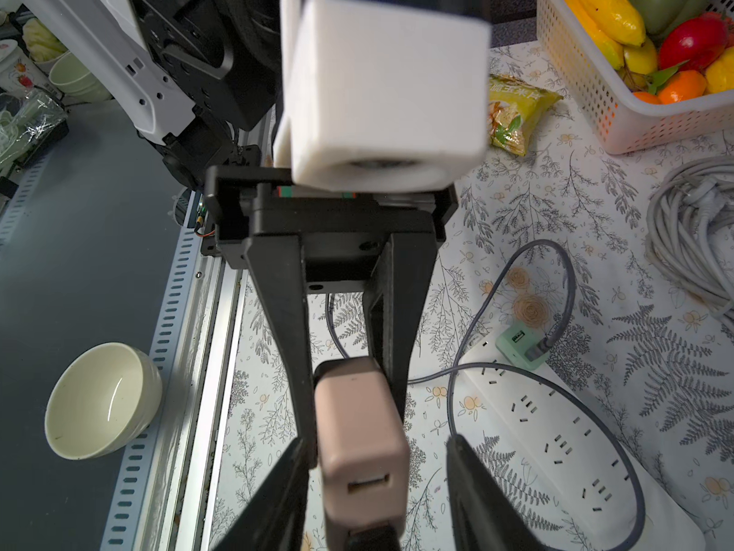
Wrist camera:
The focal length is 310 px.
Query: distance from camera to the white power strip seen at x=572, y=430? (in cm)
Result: The depth is 29.5 cm.
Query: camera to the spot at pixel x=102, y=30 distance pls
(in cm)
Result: I'd say 27.7 cm.
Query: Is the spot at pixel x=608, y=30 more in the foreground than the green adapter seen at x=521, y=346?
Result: No.
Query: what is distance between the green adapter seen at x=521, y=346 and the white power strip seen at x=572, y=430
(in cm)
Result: Close to 9.5 cm.
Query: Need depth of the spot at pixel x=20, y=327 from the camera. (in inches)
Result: 19.3 in, roughly.
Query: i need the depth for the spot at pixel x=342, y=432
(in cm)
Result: 9.1 cm, roughly.
